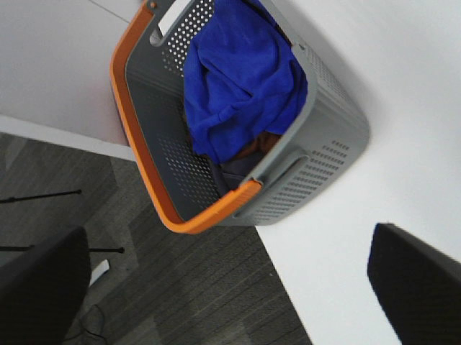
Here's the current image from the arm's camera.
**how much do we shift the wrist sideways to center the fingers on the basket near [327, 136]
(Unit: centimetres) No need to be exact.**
Right 11 centimeters.

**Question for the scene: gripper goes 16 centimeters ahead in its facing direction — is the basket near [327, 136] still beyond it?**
Yes.

